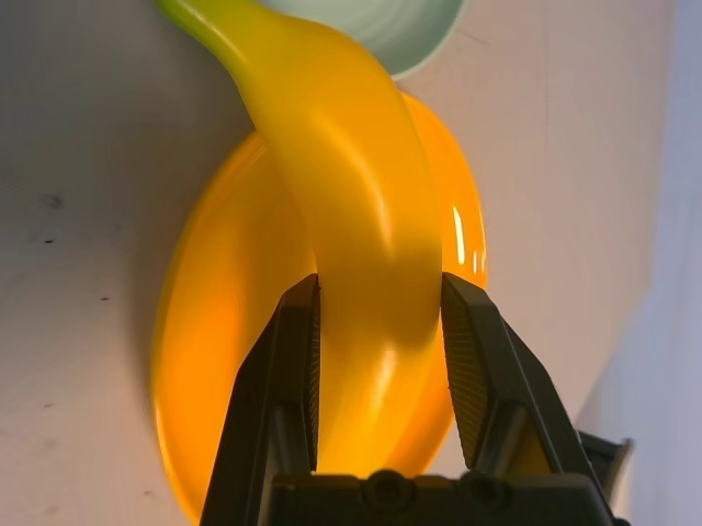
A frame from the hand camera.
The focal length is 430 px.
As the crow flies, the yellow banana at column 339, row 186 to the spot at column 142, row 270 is 6.2 cm.
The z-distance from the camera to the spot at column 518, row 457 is 8.2 cm.
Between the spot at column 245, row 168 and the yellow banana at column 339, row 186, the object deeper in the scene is the spot at column 245, row 168.
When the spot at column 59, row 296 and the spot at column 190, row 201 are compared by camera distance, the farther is the spot at column 190, row 201.
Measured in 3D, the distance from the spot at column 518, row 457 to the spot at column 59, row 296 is 11.1 cm.
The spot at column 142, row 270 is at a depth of 12.3 cm.
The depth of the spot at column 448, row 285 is 12.1 cm.
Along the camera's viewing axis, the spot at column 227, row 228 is 13.9 cm out.
